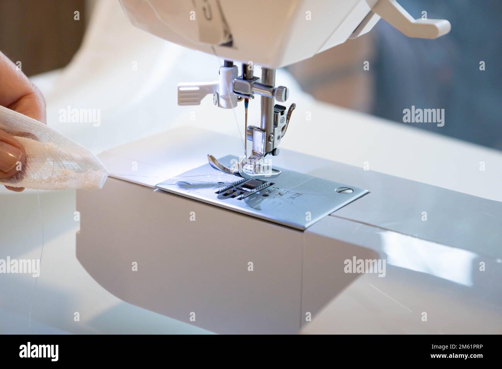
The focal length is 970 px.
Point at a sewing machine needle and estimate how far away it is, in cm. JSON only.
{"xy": [245, 127], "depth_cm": 44.1}
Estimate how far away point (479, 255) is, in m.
0.399
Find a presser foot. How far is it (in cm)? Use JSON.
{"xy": [245, 168], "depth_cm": 45.0}
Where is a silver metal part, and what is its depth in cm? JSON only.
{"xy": [265, 194], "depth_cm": 43.8}
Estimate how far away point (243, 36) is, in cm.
38.2
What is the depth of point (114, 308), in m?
0.478
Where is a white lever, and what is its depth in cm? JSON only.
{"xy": [212, 88], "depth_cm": 43.7}
